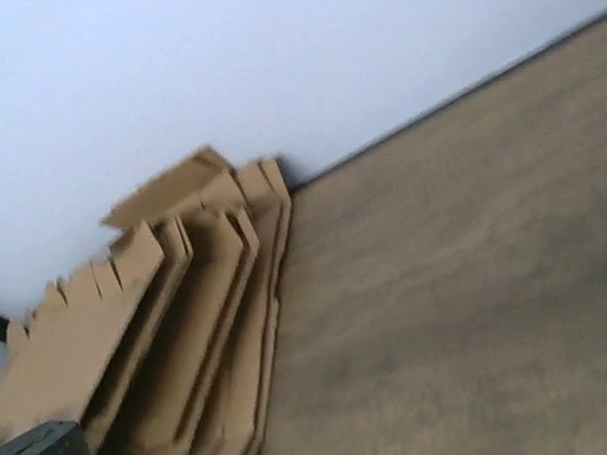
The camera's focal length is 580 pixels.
What's the range from the camera to pixel (408, 137) in inches? Use a full sentence.
Pixel (408, 137) sits 21.8 inches from the camera.

what depth is pixel (146, 171) at
(Unit: inches) Use a full sentence.
The estimated depth of pixel (146, 171) from the camera is 26.9 inches.

I'd like the distance from the camera to pixel (600, 31). (Unit: inches) Use a full sentence.
Pixel (600, 31) lies at roughly 17.9 inches from the camera.

Quick one: pixel (143, 192) or pixel (339, 330), which is farther out from the camera? Use a full sentence.
Depth comparison of pixel (339, 330) and pixel (143, 192): the farther is pixel (143, 192).

In this image, is pixel (296, 179) over 20 inches away from the camera? Return a boolean.
True

